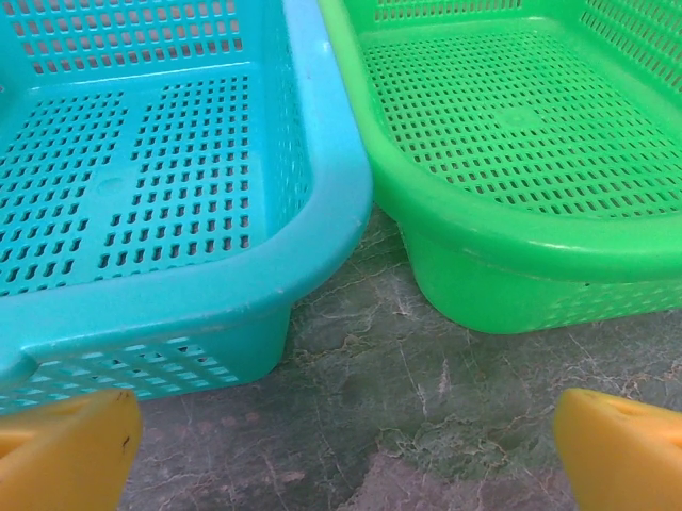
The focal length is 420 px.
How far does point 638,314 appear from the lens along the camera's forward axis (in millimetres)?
179

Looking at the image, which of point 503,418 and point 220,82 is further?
point 220,82

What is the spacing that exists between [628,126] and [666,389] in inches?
7.28

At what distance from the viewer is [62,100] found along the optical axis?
325mm

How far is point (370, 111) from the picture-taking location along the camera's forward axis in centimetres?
11.1

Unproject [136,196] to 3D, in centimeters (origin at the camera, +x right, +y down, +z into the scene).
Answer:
(-12.4, -3.3, 24.6)

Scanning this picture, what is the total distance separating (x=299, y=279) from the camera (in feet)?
0.24

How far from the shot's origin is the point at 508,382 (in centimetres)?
16.5

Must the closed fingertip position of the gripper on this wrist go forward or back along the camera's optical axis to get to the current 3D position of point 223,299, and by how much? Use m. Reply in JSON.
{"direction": "back", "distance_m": 0.024}

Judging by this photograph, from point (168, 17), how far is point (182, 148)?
12.4 cm

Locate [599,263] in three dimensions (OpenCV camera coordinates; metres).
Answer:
(0.053, 0.002, 0.087)

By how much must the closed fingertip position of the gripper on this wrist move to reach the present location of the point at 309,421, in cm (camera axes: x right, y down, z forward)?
(-1.4, 3.0, 6.6)

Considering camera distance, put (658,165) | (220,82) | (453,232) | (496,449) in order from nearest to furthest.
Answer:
(453,232), (496,449), (658,165), (220,82)

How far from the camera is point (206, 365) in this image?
12.8 cm

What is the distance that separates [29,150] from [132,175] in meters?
0.09

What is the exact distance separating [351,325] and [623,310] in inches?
4.39

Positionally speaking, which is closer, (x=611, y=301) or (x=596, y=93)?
(x=611, y=301)

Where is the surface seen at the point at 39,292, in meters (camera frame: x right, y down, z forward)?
(-0.054, 0.007, 0.072)

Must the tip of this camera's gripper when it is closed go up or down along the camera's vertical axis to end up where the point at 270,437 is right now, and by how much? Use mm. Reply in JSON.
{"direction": "down", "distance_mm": 34}

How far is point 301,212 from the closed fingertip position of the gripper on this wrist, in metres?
0.04

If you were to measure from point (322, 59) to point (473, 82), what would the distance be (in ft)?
0.76

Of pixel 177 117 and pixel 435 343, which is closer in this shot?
pixel 435 343

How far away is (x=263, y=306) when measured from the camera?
7.1 cm

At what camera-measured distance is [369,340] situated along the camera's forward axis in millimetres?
180

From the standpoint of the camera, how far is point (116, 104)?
320 mm

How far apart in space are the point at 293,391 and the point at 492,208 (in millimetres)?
114

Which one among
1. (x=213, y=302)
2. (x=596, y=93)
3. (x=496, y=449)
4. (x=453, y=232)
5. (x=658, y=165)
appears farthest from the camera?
(x=596, y=93)
